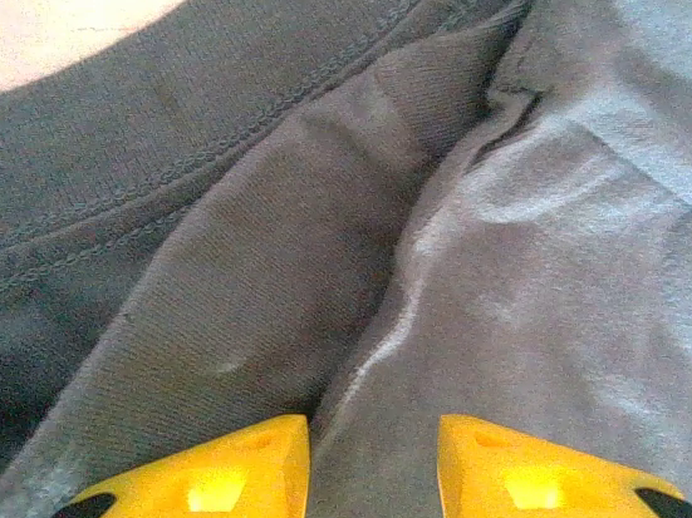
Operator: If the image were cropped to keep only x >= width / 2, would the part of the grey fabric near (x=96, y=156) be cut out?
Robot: yes
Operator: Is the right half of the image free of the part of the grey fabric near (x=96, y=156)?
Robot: yes
